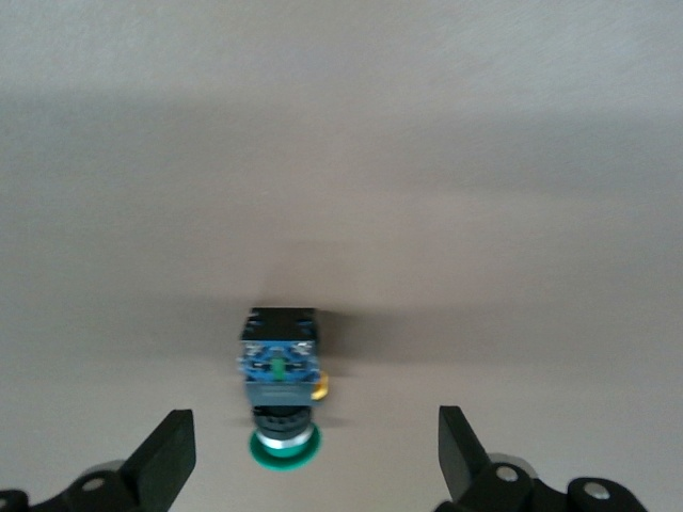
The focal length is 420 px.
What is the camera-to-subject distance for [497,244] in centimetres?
19.8

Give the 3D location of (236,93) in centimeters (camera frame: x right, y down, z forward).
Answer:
(-4.4, -6.7, 16.5)

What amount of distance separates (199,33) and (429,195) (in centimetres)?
11.4

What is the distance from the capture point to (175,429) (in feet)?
0.44

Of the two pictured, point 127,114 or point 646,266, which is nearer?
point 127,114

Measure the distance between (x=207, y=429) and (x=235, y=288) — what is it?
0.318 feet

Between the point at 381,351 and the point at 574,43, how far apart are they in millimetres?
164

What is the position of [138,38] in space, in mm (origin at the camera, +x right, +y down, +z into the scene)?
(-79, -85, 156)

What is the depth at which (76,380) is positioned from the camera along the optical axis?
0.729 ft

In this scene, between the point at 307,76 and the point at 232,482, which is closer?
the point at 307,76

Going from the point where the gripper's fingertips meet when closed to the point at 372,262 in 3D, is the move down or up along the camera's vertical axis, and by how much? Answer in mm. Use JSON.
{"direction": "up", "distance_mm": 61}

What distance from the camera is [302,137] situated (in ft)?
0.57

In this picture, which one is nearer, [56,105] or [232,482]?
[56,105]

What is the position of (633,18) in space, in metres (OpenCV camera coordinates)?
(0.112, -0.094, 0.159)

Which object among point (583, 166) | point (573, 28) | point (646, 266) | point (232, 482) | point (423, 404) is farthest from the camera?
point (232, 482)

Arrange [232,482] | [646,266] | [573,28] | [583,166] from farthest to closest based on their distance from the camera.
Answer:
[232,482] → [646,266] → [583,166] → [573,28]

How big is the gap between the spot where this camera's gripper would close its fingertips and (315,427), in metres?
0.07

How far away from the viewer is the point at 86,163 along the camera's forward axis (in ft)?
0.57

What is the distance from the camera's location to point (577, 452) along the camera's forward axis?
0.26m

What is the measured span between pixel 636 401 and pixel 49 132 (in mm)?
332

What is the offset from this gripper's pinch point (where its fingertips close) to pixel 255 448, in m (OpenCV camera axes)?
(-0.037, 0.036, 0.052)

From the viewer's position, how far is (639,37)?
0.16 metres

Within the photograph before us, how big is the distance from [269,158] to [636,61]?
6.09 inches

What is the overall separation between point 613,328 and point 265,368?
0.18m

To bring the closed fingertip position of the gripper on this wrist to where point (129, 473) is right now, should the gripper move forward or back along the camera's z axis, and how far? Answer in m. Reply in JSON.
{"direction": "back", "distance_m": 0.052}

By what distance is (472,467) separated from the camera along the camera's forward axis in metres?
0.11

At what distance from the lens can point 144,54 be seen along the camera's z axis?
0.16m
